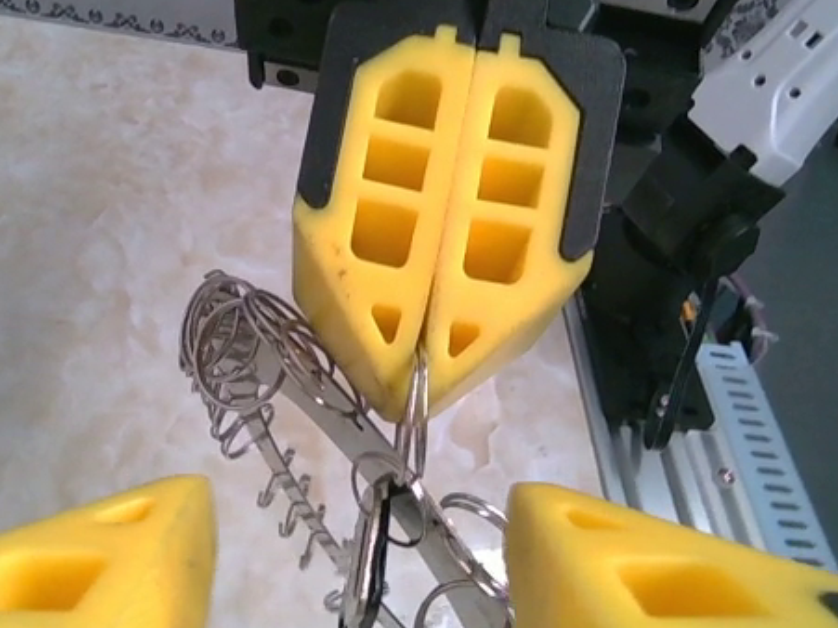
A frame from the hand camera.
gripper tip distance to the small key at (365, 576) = 3.6 cm
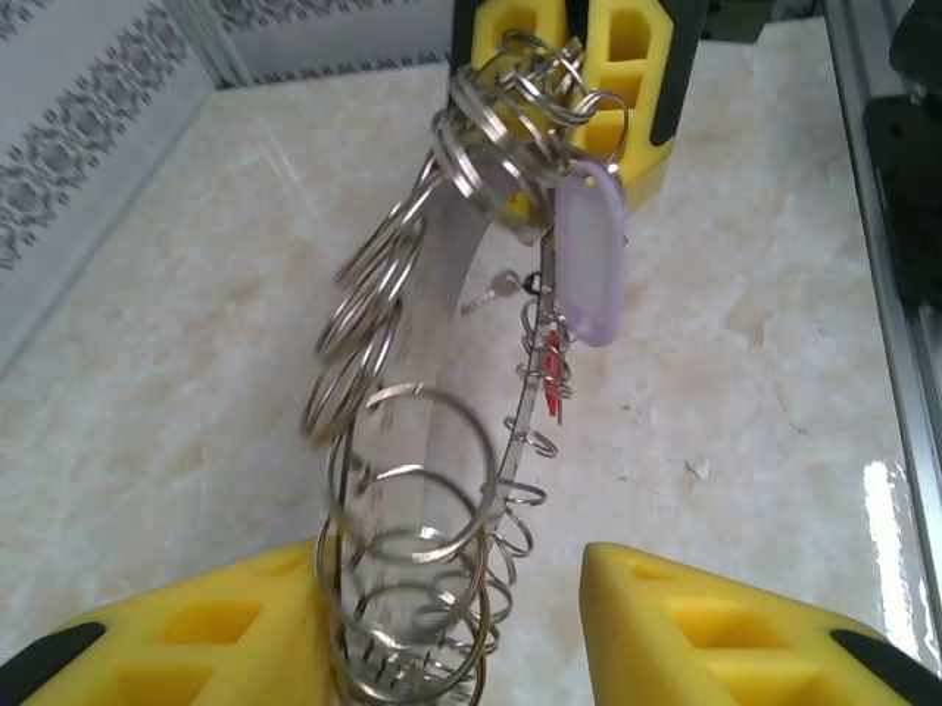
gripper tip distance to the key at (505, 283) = 36.4 cm
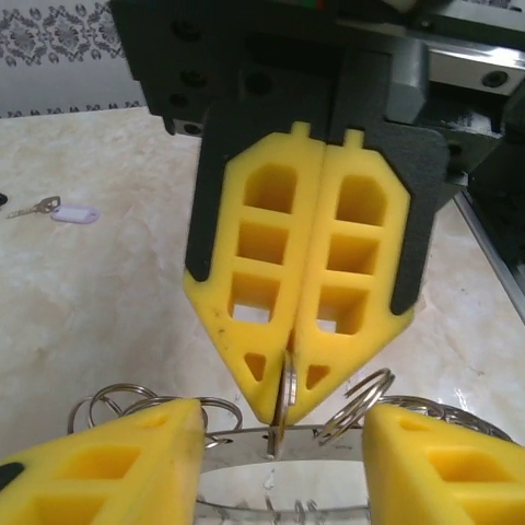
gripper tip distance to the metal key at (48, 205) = 42.9 cm
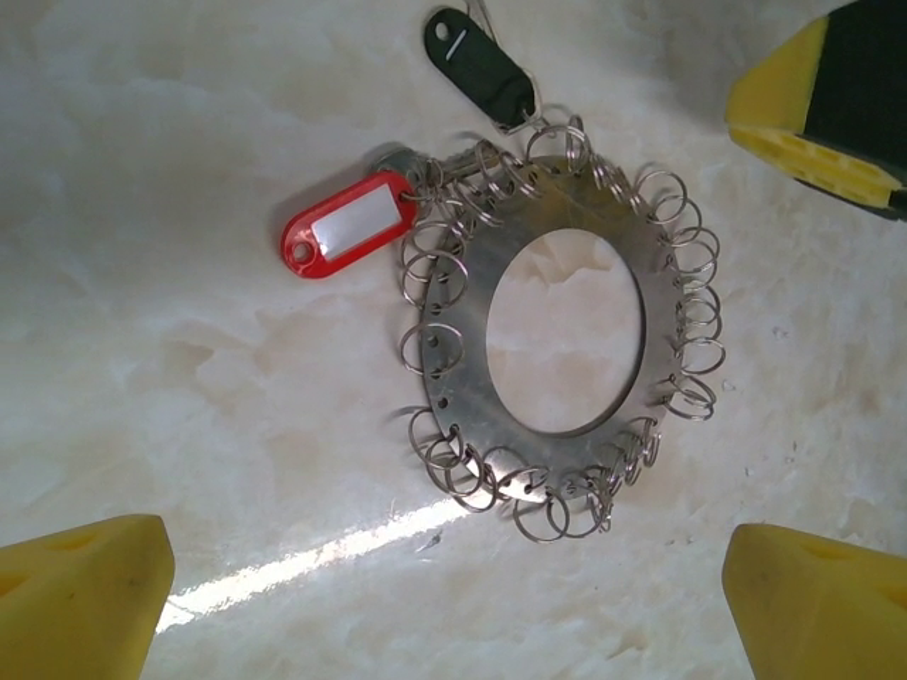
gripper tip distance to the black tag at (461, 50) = 17.1 cm
